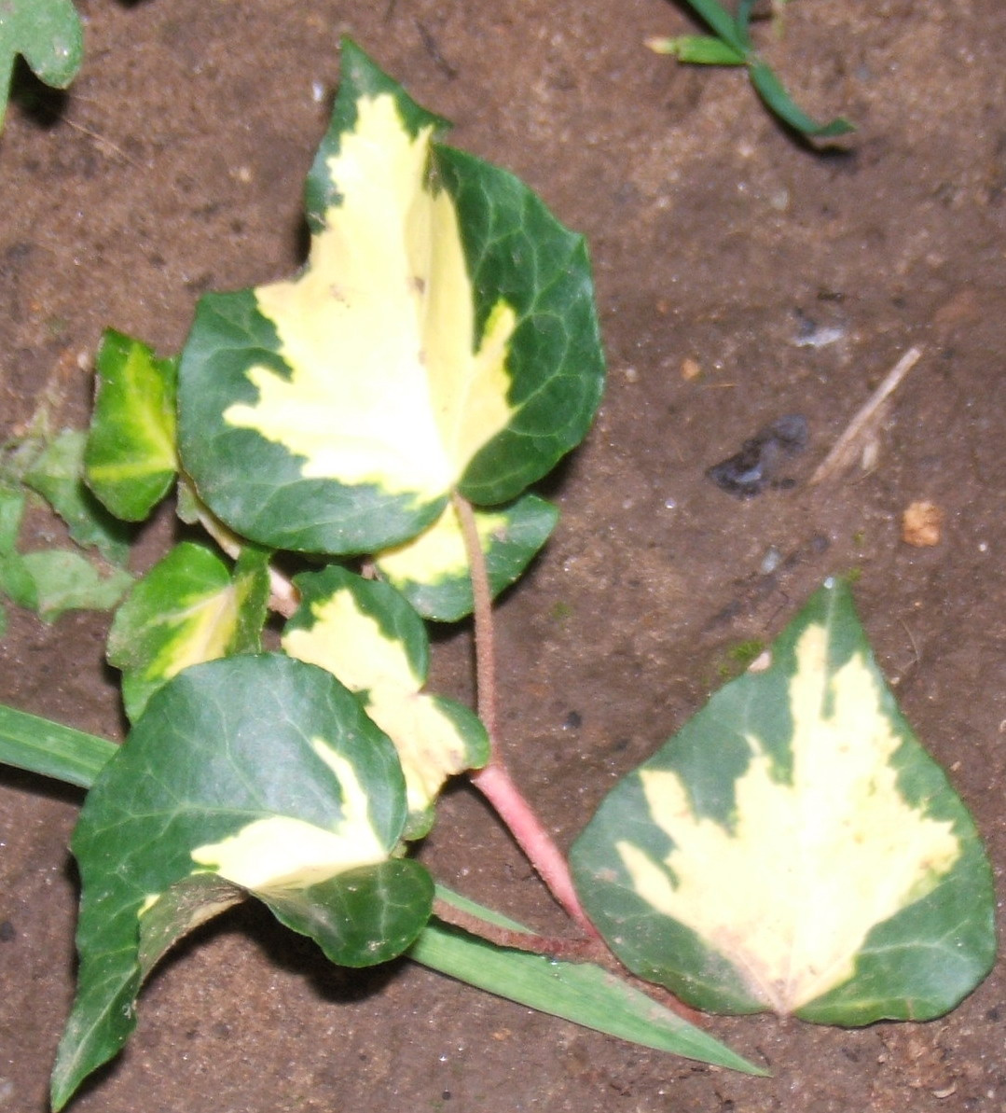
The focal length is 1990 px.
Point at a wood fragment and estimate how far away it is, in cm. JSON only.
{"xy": [863, 421], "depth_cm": 23.9}
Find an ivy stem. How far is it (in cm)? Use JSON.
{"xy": [498, 766], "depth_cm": 22.3}
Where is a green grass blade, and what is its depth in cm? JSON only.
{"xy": [563, 990], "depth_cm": 22.6}
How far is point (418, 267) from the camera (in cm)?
20.9
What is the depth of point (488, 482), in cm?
21.2
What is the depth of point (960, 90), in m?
0.242
